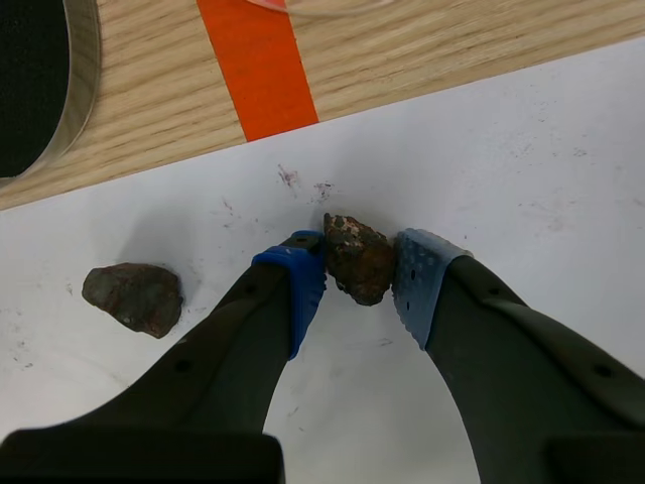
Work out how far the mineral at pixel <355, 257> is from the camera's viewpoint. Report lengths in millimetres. 107 millimetres
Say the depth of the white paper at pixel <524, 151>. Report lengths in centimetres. 10.3 centimetres
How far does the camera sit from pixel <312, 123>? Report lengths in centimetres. 10.3 centimetres
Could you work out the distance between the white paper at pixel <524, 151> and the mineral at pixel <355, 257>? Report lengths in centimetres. 5.2 centimetres
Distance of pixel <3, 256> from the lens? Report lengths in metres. 0.124 metres
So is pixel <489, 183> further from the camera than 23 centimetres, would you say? no
